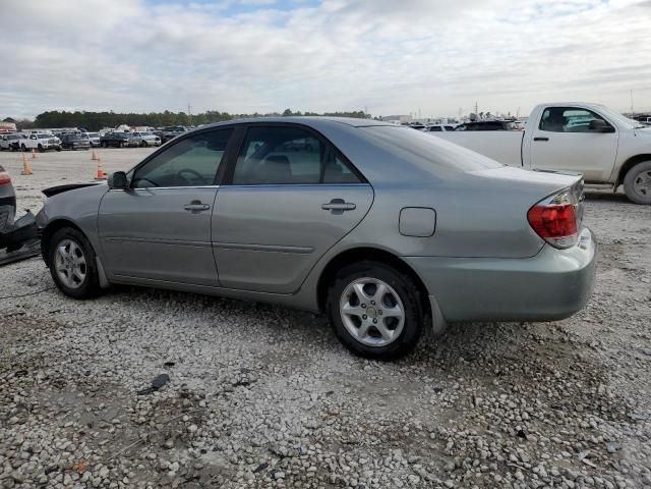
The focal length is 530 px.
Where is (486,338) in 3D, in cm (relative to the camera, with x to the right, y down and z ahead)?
(114, 67, 374)

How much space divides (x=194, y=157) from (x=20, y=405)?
209 cm

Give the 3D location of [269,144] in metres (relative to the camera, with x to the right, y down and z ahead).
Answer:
(-0.41, -0.72, 3.81)

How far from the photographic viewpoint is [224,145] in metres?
3.98

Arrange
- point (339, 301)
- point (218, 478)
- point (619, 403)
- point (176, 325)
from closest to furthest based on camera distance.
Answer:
point (218, 478), point (619, 403), point (339, 301), point (176, 325)

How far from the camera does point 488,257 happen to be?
2984 millimetres

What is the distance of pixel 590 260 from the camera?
3141 mm

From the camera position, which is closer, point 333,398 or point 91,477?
point 91,477

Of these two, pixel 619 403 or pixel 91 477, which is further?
pixel 619 403

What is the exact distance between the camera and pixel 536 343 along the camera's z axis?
365 cm

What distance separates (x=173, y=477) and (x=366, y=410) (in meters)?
1.06

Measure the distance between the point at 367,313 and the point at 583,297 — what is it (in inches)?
49.8

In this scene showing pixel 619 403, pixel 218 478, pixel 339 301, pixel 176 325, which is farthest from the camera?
pixel 176 325

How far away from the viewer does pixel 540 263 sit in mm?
2912

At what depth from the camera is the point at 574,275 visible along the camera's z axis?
294 centimetres

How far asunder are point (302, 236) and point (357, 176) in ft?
1.74

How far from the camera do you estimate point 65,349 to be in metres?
3.70

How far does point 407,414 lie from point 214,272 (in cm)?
180

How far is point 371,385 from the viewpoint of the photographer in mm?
3156

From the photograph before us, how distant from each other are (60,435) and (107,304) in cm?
206

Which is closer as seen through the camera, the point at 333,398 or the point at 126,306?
the point at 333,398

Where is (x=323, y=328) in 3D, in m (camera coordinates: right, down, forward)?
(-0.01, 0.64, 4.00)

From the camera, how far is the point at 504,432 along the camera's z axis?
2668 mm
